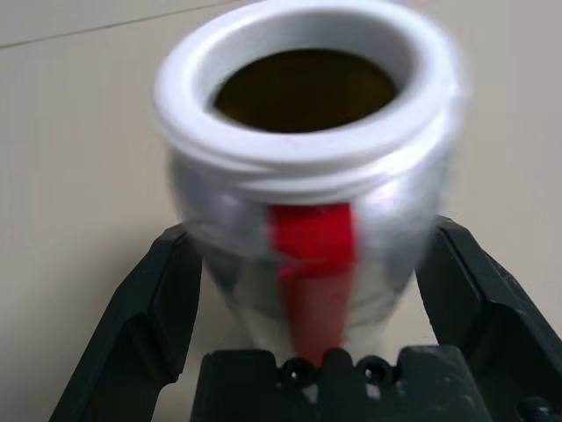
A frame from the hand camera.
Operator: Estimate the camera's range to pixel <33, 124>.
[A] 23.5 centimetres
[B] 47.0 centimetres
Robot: A
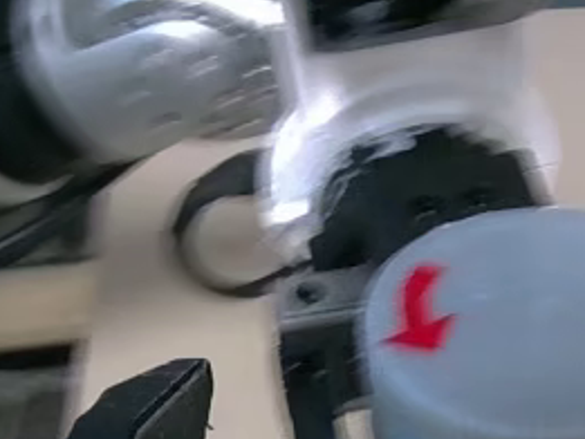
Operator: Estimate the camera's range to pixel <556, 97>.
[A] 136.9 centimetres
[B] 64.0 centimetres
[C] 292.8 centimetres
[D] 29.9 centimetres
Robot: B
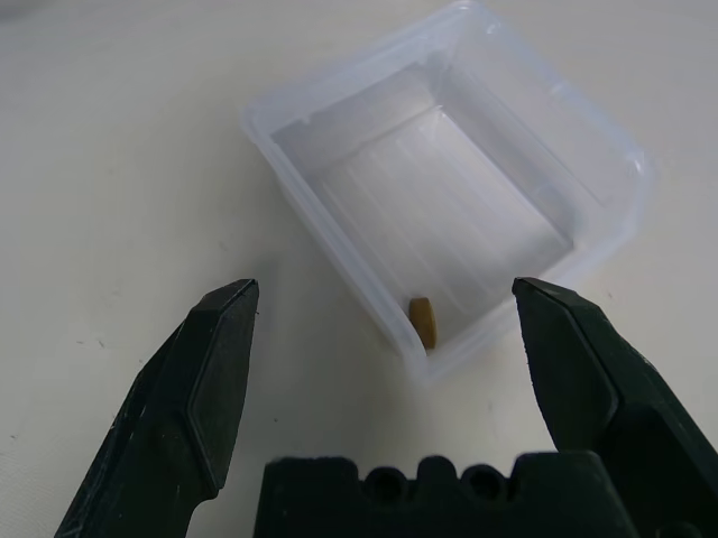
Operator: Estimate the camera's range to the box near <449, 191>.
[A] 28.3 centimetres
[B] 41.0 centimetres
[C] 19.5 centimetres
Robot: C
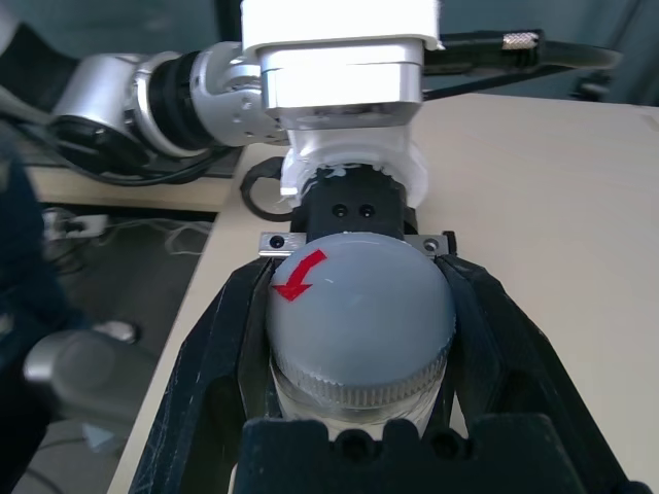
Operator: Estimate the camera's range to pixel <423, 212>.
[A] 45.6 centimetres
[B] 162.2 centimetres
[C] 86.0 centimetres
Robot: A
